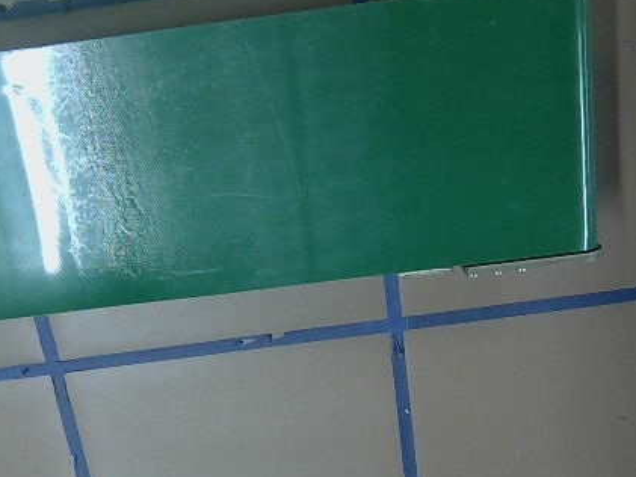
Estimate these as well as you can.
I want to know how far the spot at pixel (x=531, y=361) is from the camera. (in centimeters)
49.3 cm.
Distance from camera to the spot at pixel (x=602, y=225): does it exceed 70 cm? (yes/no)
No.
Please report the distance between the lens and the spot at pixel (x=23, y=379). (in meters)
0.507 m.
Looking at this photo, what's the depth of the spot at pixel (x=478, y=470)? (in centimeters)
51.6 cm.
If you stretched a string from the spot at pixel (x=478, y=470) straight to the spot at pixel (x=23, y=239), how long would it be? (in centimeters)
35.3 cm.
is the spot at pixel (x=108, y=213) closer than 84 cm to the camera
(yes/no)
Yes.
